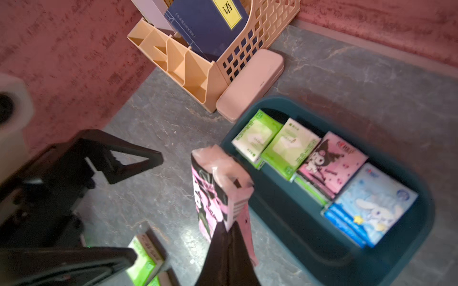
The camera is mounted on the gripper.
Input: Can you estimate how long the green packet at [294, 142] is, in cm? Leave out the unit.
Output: 7.3
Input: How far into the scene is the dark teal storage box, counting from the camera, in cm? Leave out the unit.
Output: 22.6
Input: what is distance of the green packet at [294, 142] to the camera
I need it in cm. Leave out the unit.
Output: 23.8
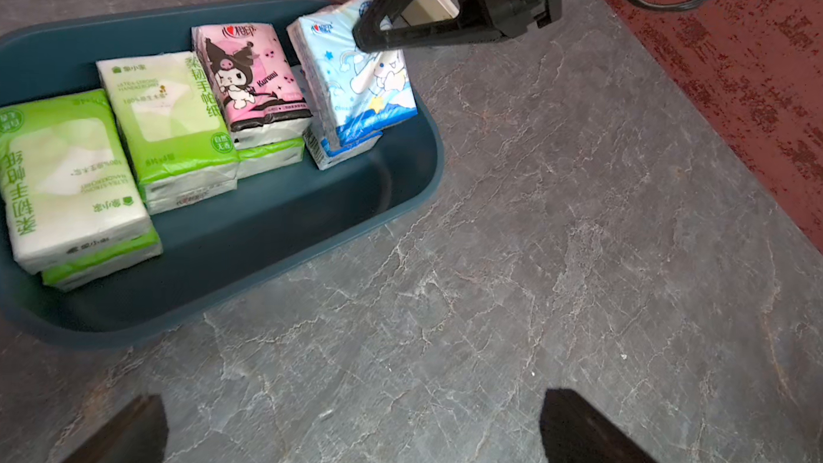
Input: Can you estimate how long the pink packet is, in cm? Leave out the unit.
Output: 7.7
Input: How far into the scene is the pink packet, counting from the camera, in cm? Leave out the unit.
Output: 25.1
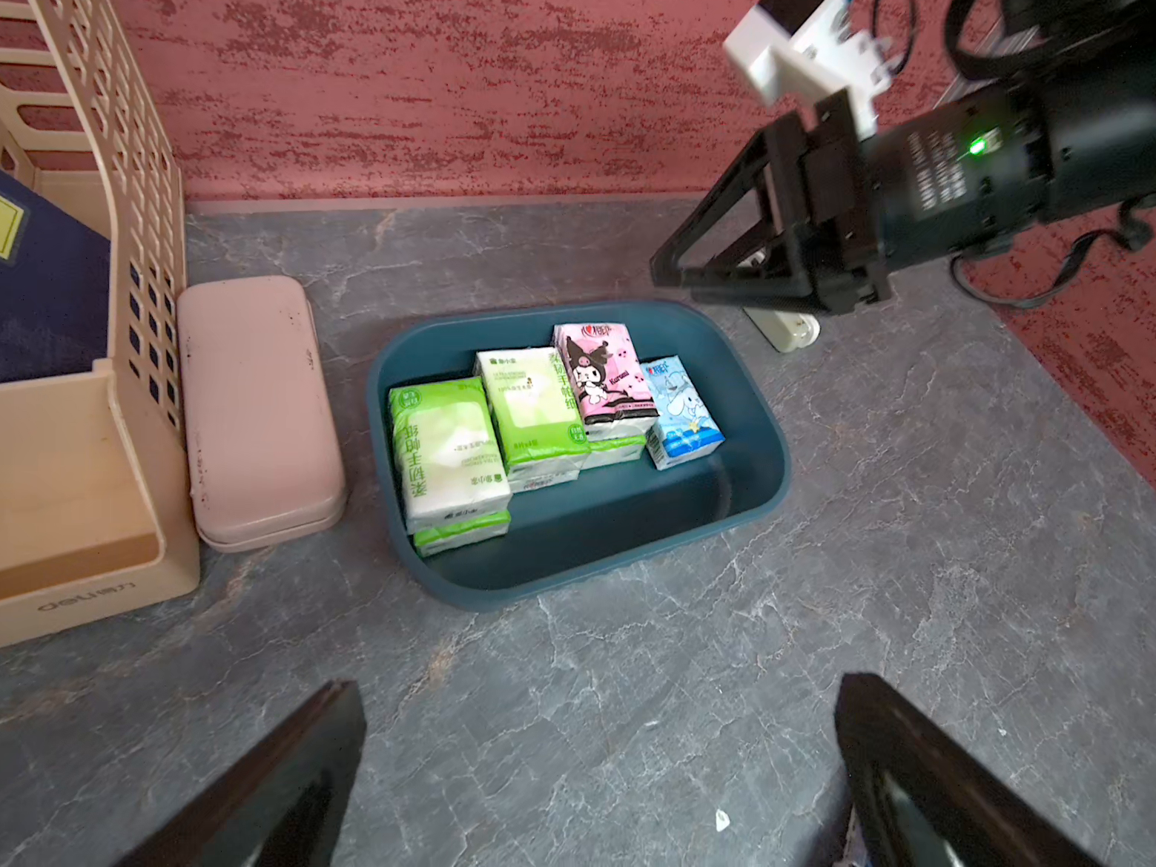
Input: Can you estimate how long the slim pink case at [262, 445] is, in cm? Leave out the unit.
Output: 16.3
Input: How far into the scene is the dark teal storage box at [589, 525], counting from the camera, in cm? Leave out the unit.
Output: 32.8
